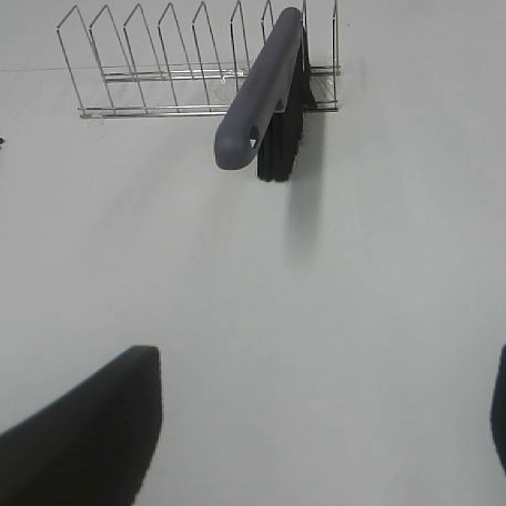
the brush handle at [262, 97] lateral side relative to the gripper: Left.
the brush handle at [262, 97] offset from the fingertips along pointing direction: 14.1 inches.
